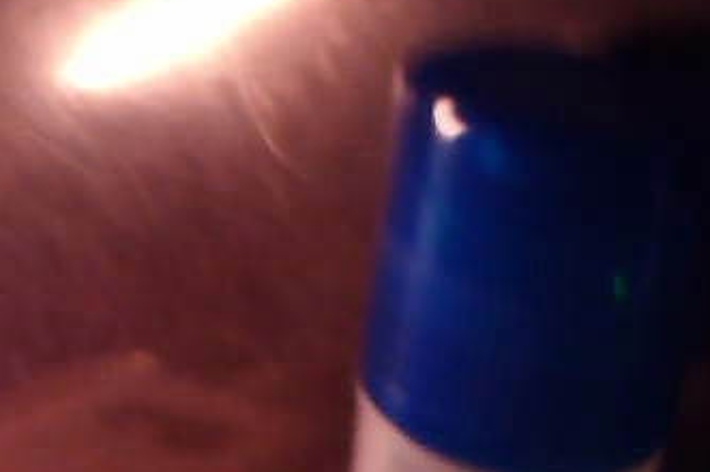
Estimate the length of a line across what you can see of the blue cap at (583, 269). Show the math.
True size ≈ 3.4 cm
Endpoints: (383, 243), (698, 284)
Size in the image = sqrt((698 - 383)^2 + (284 - 243)^2) = 318 px
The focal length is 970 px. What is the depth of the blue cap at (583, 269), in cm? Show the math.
Depth = focal length * true size / size in the image = 970 * 3.4 / 318 = 10.4 cm
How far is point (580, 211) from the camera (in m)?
0.096
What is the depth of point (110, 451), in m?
0.230
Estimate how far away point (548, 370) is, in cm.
10.0
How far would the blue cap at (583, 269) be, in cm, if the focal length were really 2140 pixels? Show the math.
Depth = focal length * true size / size in the image = 2140 * 3.4 / 318 = 22.9 cm
